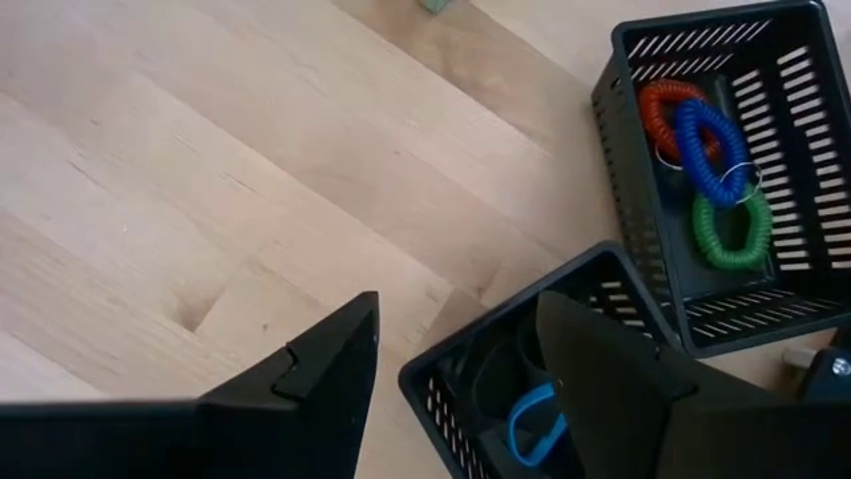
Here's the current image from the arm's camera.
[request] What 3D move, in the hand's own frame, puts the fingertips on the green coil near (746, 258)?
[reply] right by 0.168m, down by 0.039m, forward by 0.123m
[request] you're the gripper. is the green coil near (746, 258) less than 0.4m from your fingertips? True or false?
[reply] true
